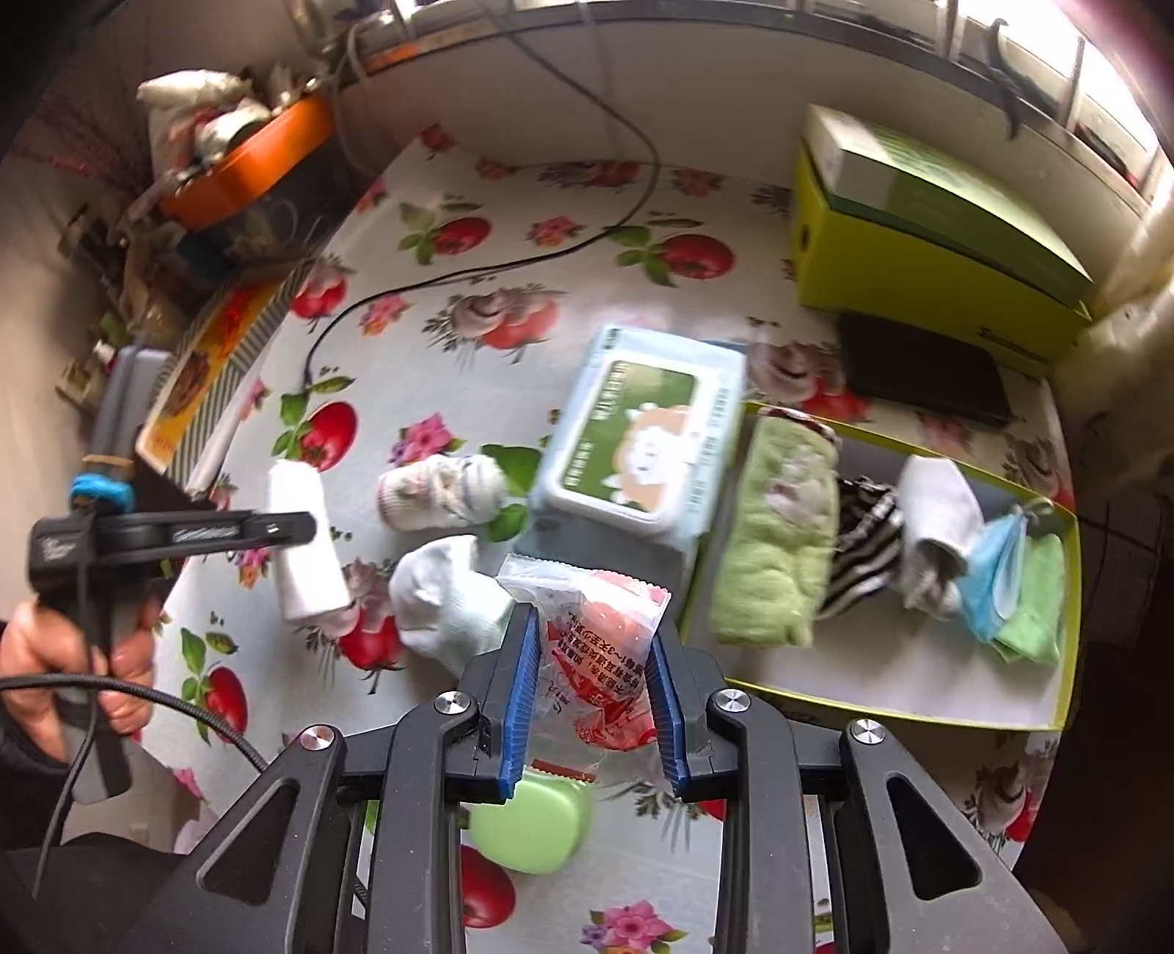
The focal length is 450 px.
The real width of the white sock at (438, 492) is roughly 4.3 centimeters.
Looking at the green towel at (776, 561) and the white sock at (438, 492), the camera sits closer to the green towel.
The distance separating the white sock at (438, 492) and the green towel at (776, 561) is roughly 18.4 centimeters.
